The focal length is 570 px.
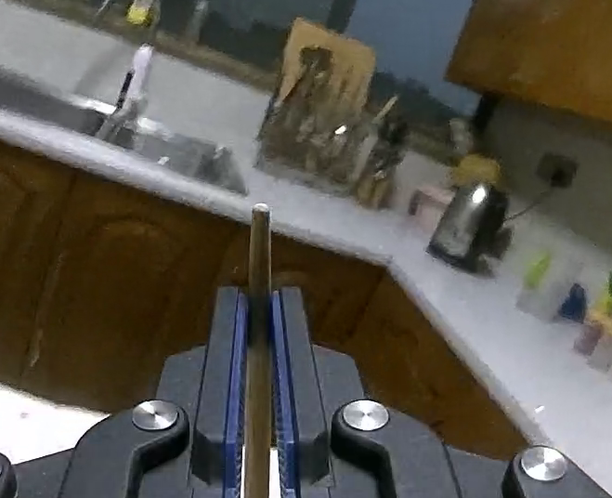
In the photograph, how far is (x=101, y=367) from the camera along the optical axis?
3.840ft

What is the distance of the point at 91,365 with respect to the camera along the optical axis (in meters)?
1.165

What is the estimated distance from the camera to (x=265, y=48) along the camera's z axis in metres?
1.954

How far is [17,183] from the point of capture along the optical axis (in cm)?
105.2

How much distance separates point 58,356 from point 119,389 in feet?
0.470

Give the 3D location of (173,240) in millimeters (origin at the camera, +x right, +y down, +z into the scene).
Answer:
(-259, -14, 1153)

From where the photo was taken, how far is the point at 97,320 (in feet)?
3.757

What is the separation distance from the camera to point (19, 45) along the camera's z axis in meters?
1.516

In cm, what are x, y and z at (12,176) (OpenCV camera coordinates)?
(-56.3, -12.5, 104.6)

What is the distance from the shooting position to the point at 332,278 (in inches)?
50.66

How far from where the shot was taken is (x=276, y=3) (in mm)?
1922

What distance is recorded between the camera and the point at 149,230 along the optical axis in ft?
3.730

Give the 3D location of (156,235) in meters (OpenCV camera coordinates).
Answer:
(-0.290, -0.022, 1.142)
